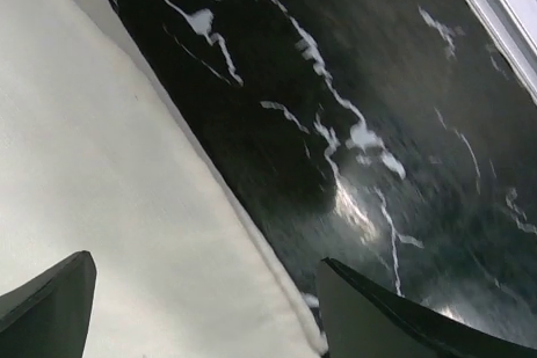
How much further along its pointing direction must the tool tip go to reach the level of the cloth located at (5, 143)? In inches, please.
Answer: Something like 2.1 inches.
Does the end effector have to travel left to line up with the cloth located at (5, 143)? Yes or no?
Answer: Yes
